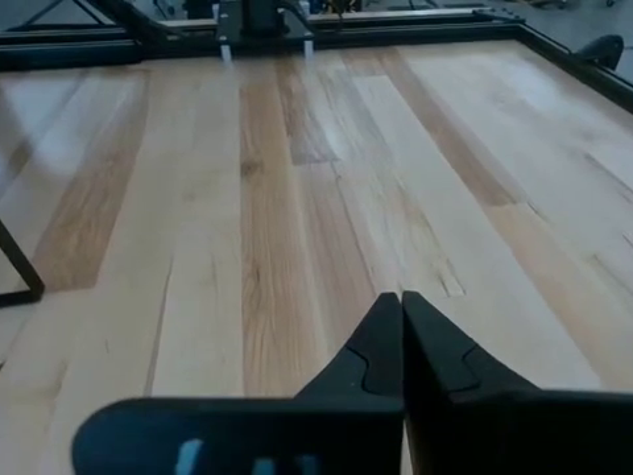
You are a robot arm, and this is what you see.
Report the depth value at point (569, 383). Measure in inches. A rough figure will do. Approximately 8 in.
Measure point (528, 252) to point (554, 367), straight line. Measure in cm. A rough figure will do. Approximately 9 cm.
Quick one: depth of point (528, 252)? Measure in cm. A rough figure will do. Approximately 28 cm.
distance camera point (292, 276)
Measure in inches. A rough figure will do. Approximately 11 in.
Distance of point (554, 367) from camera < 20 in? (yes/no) Yes.
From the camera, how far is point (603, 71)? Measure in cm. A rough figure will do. Approximately 47 cm.
